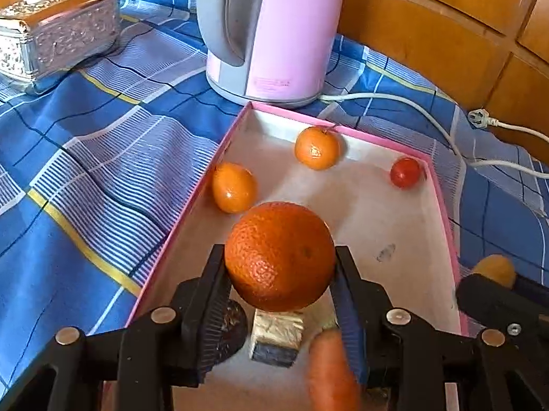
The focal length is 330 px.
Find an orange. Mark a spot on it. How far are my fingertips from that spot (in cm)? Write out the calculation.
Where the fingertips would meet: at (278, 253), depth ≈ 13.1 cm
Orange: at (280, 249), depth ≈ 9.7 cm
Ahead = object depth - fingertip depth = 9.7 - 13.1 = -3.4 cm
Right of the fingertips ≈ 0.1 cm
Down from the fingertips ≈ -1.0 cm
Straight-line distance = √(ahead² + right² + down²) = √((-3.4)² + 0.1² + (-1.0)²) = 3.5 cm
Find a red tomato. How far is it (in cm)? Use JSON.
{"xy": [406, 170], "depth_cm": 28.8}
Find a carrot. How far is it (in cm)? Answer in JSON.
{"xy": [333, 388], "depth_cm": 13.0}
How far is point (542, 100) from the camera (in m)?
0.405
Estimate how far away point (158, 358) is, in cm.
6.2
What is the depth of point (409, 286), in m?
0.215
